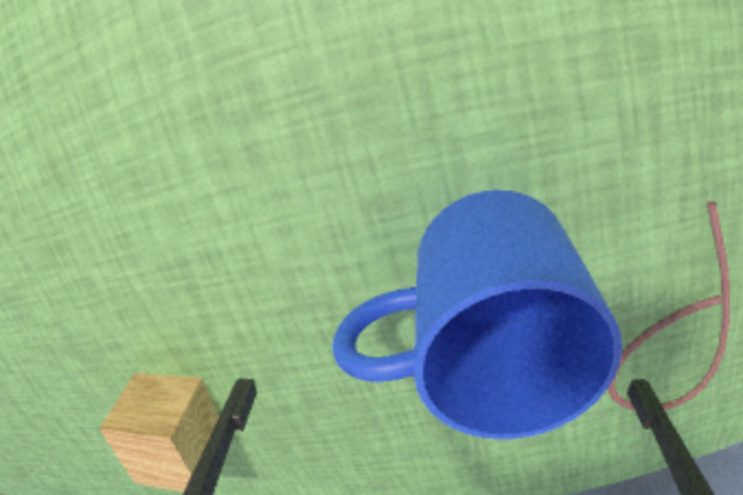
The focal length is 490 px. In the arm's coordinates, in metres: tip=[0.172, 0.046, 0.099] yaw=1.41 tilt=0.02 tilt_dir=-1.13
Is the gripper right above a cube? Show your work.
Cube: pixel (161, 428)
Going straight down, the gripper lands at: (443, 322)
Offset right in the picture ≈ -0.150 m
Offset up in the picture ≈ -0.112 m
Picture right, in the arm's axes = (cos(yaw), sin(yaw)) = (cos(1.41), sin(1.41)) = (0.160, 0.987)
Picture up, in the arm's axes = (-sin(yaw), cos(yaw)) = (-0.987, 0.160)
Move = offset right · picture right + offset up · picture up = -0.150 · (0.160, 0.987) + (-0.112) · (-0.987, 0.160) = (0.087, -0.166) m
New position = tip + move = (0.172, 0.046) + (0.087, -0.166) = (0.259, -0.120) m
Distance to move = √(0.087² + (-0.166)²) = 0.187 m
Lined up (within 0.02 m)? 0.187 ≥ 0.02, so no
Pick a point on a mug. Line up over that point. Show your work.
Mug: pixel (503, 338)
Going straight down, the gripper lands at: (443, 322)
Offset right in the picture ≈ 0.034 m
Offset up in the picture ≈ -0.055 m
Picture right, in the arm's axes = (cos(yaw), sin(yaw)) = (cos(1.41), sin(1.41)) = (0.160, 0.987)
Picture up, in the arm's axes = (-sin(yaw), cos(yaw)) = (-0.987, 0.160)
Move = offset right · picture right + offset up · picture up = 0.034 · (0.160, 0.987) + (-0.055) · (-0.987, 0.160) = (0.060, 0.025) m
New position = tip + move = (0.172, 0.046) + (0.060, 0.025) = (0.232, 0.071) m
Distance to move = √(0.060² + 0.025²) = 0.065 m
Already lined up (within 0.02 m)? 0.065 ≥ 0.02, so no
